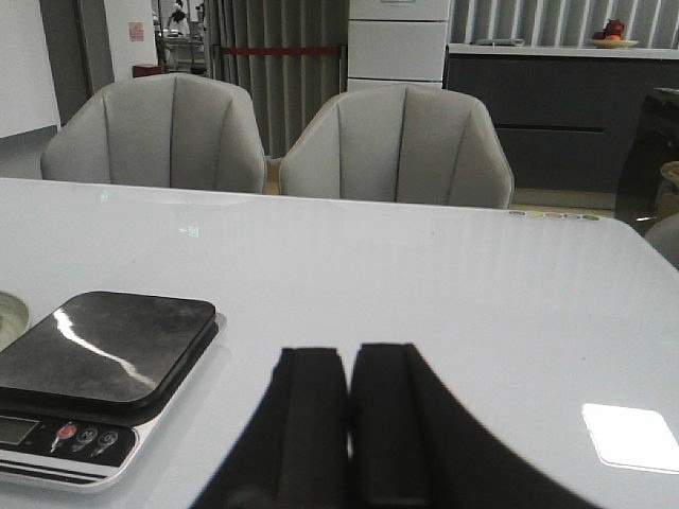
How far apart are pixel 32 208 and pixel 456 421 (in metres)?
0.90

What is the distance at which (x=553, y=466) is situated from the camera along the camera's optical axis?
36.2 centimetres

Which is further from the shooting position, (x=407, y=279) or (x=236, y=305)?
(x=407, y=279)

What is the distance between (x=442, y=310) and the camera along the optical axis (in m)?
0.56

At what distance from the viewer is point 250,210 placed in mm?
851

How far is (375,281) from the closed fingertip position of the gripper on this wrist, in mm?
504

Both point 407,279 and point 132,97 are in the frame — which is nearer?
point 407,279

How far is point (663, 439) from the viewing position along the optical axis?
389 millimetres

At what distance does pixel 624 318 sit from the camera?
1.815 ft

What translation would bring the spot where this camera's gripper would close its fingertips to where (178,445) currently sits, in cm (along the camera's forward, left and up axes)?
(24.9, 11.2, -11.0)

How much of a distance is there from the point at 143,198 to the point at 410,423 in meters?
0.88

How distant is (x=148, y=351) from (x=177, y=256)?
0.28 meters

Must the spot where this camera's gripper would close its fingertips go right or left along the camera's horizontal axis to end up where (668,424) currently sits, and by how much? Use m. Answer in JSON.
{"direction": "right", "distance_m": 0.252}

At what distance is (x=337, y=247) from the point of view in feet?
2.34

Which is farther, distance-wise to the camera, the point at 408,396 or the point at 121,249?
the point at 121,249

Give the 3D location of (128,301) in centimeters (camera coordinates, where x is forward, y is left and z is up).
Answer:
(47.6, 18.8, -5.4)

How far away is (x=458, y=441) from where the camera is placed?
0.08m

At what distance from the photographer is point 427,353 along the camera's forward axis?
483mm

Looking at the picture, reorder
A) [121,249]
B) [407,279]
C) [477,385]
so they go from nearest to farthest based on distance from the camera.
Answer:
[477,385]
[407,279]
[121,249]

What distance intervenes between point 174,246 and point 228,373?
307 millimetres

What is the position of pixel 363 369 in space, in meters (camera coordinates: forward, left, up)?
(0.102, -0.005, -0.025)

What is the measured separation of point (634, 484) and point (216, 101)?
1084 mm

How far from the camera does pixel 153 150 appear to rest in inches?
48.89

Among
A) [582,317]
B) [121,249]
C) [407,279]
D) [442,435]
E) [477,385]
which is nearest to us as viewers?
[442,435]

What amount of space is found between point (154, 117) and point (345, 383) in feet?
4.12

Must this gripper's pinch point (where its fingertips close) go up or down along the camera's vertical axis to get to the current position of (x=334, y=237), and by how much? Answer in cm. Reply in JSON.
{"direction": "up", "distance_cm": 3.9}

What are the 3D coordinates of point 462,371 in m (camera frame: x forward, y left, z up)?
(0.459, -0.110, -0.113)
